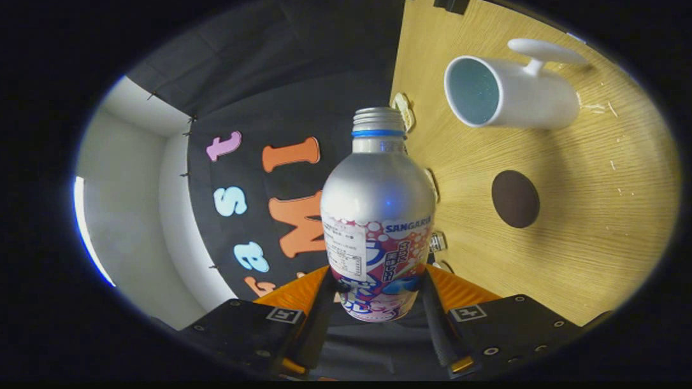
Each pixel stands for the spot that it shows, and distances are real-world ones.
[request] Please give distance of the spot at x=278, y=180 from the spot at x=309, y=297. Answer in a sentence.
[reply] A string stretched from the spot at x=278, y=180 to the spot at x=309, y=297 would measure 0.782 meters.
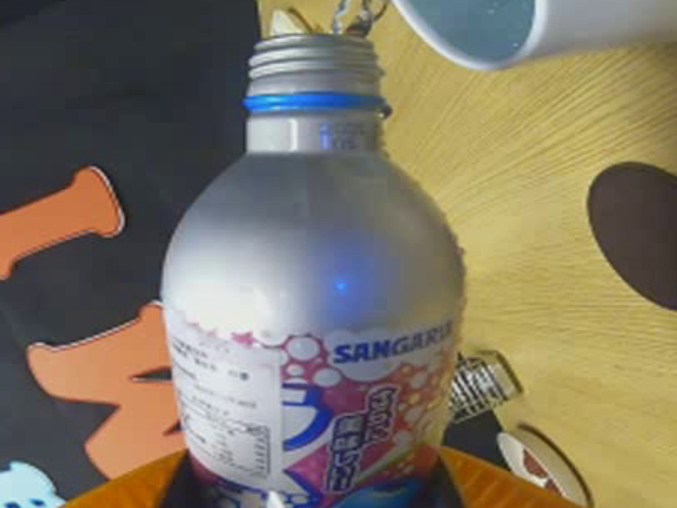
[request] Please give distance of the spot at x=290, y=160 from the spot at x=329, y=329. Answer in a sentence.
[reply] A string stretched from the spot at x=290, y=160 to the spot at x=329, y=329 would measure 0.036 meters.
